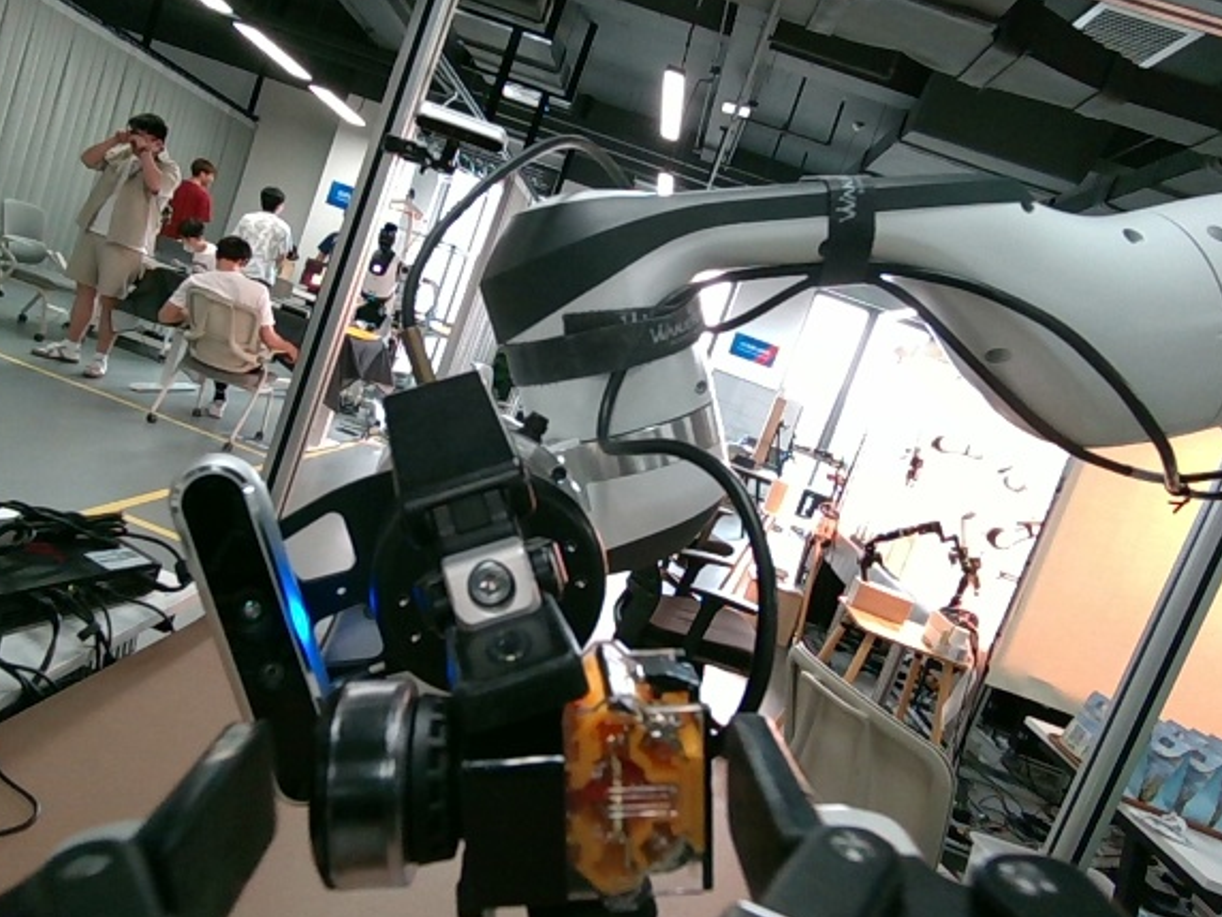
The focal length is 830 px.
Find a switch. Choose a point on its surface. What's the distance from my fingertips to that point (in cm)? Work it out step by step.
Where the fingertips would meet: pixel (504, 739), depth ≈ 16.4 cm
Switch: pixel (635, 798), depth ≈ 14.3 cm
Ahead = object depth - fingertip depth = 14.3 - 16.4 = -2.1 cm
Right of the fingertips ≈ 2.4 cm
Down from the fingertips ≈ 0.2 cm
Straight-line distance = √(ahead² + right² + down²) = √((-2.1)² + 2.4² + 0.2²) = 3.2 cm
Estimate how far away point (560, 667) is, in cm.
15.5
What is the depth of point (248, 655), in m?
0.213
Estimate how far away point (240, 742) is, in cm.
14.0
